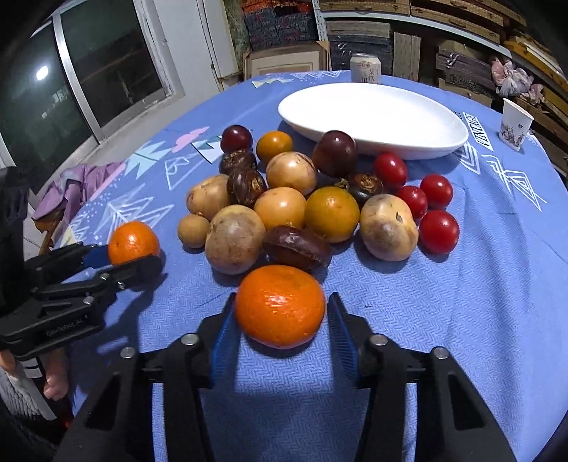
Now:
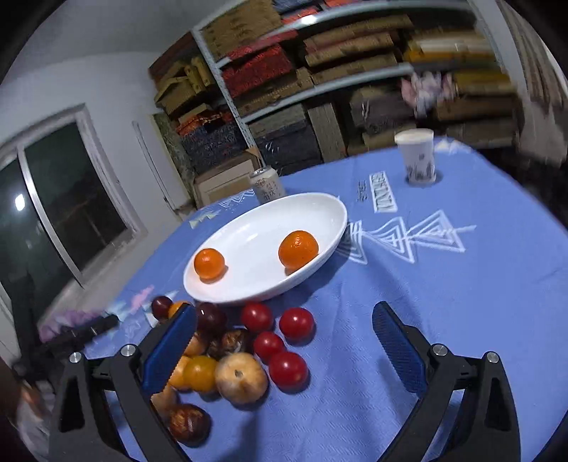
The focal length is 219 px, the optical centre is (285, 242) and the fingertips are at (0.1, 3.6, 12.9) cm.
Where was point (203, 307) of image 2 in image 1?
[339, 136]
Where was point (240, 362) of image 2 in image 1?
[401, 206]
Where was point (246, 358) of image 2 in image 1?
[403, 204]
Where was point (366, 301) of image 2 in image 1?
[483, 202]
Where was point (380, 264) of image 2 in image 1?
[494, 180]
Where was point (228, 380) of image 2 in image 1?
[388, 221]
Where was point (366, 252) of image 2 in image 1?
[480, 165]
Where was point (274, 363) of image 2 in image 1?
[430, 219]
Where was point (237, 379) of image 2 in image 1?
[398, 222]
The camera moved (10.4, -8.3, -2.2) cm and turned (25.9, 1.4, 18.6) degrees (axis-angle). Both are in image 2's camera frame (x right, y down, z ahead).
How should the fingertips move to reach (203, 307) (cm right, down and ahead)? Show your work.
In image 1: (339, 136)
Lens distortion: too large to triangulate
Estimated depth ≈ 20.3 cm
Right of the camera ≈ -8.2 cm
Down from the camera ≈ 6.5 cm
From the fingertips = (right, down, depth) - fingertips = (-8.2, 6.5, 20.3) - (0.1, 3.6, 12.9) = (-8.3, 2.9, 7.4) cm
Between the fingers? no
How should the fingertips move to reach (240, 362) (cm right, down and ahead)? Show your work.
In image 1: (401, 206)
Lens distortion: too large to triangulate
Estimated depth ≈ 15.2 cm
Right of the camera ≈ -3.5 cm
Down from the camera ≈ 9.4 cm
From the fingertips = (right, down, depth) - fingertips = (-3.5, 9.4, 15.2) - (0.1, 3.6, 12.9) = (-3.6, 5.8, 2.3) cm
Between the fingers? no
